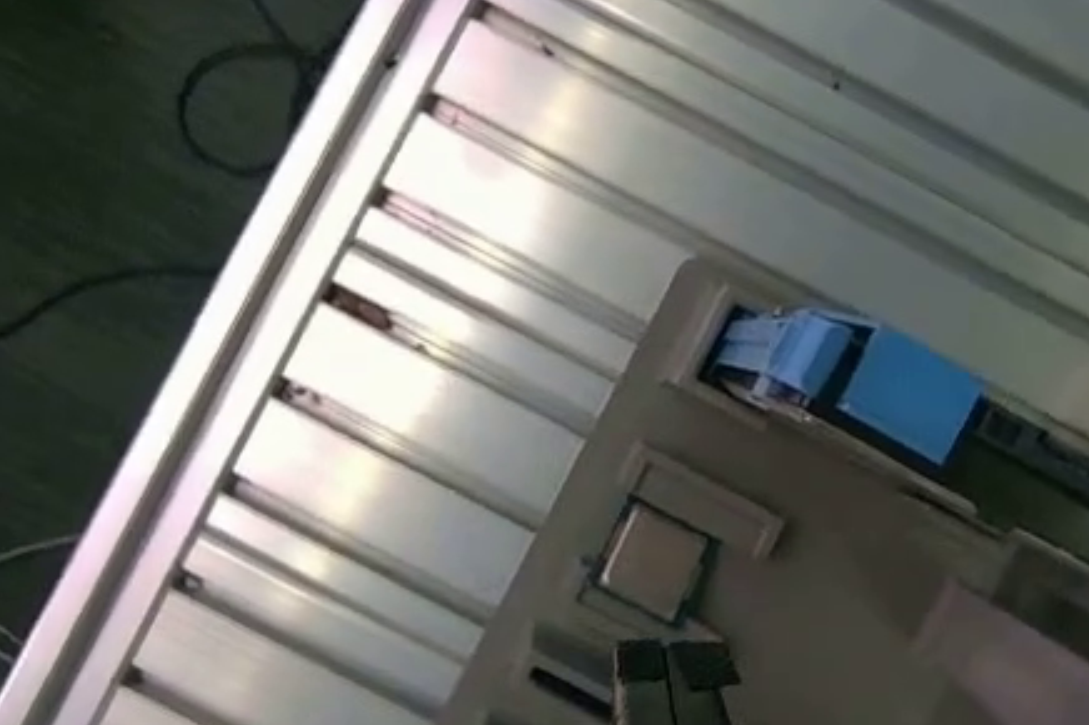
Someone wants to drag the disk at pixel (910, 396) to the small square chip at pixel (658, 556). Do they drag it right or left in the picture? left
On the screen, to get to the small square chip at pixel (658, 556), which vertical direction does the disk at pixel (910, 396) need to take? down
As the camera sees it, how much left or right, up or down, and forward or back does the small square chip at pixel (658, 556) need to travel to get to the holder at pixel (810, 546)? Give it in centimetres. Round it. right: 6 centimeters, then up: 0 centimeters, then forward: 1 centimeter
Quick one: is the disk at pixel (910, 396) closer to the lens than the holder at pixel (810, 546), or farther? closer
